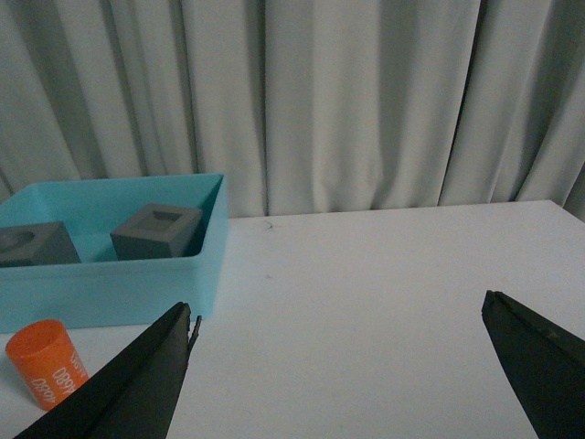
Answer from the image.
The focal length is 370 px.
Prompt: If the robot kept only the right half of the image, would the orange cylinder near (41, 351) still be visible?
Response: no

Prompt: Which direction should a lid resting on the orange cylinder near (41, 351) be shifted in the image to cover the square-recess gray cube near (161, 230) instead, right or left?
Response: right

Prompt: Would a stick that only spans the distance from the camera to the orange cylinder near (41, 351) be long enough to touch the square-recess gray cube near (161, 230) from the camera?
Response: no

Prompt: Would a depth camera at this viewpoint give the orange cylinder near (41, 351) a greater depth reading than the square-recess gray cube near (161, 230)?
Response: no

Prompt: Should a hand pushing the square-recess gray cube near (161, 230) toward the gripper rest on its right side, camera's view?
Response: no

